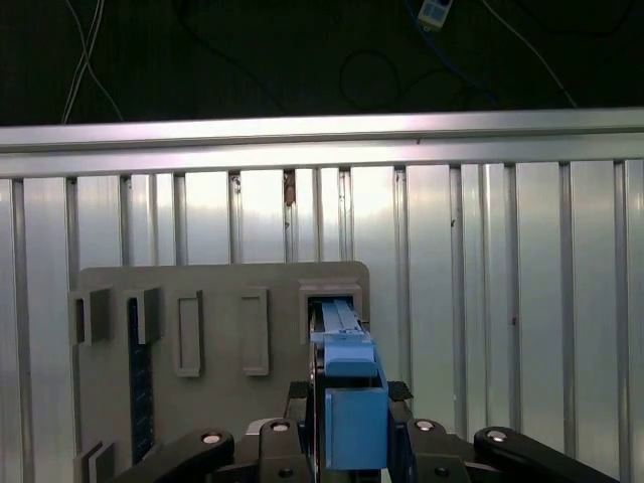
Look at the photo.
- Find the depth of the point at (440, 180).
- 28.8 centimeters.
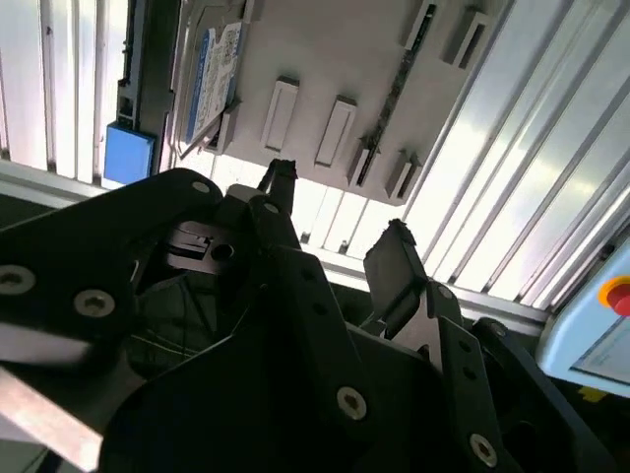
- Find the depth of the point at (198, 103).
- 20.8 centimeters.
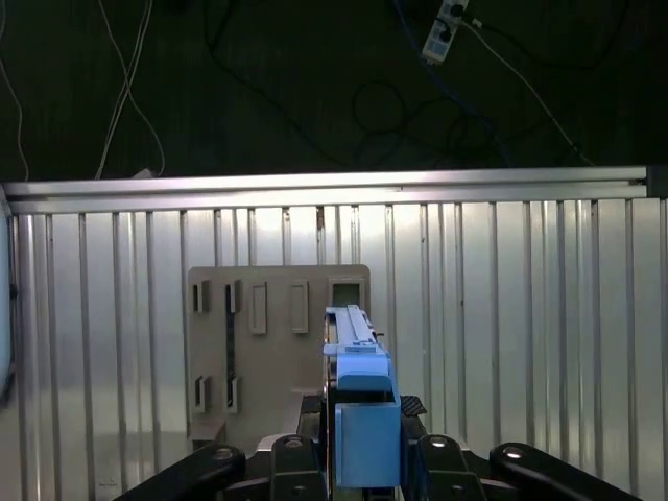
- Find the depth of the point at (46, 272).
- 47.9 centimeters.
